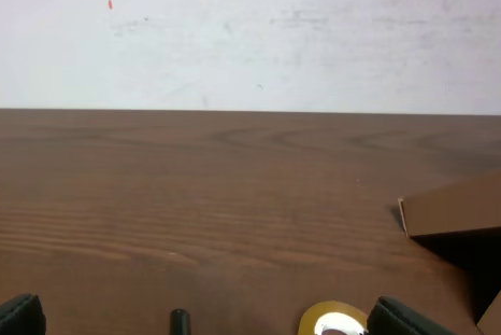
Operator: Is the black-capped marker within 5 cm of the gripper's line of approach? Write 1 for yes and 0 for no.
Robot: 0
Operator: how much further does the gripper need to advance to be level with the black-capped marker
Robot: 11.6 cm
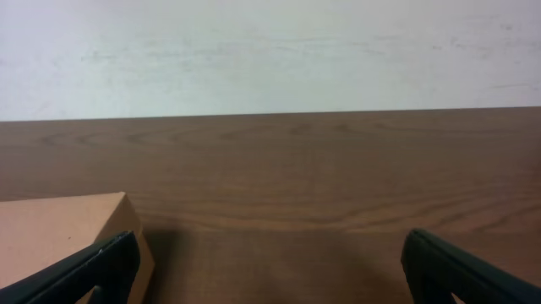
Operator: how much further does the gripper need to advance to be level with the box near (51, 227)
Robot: 8.7 cm
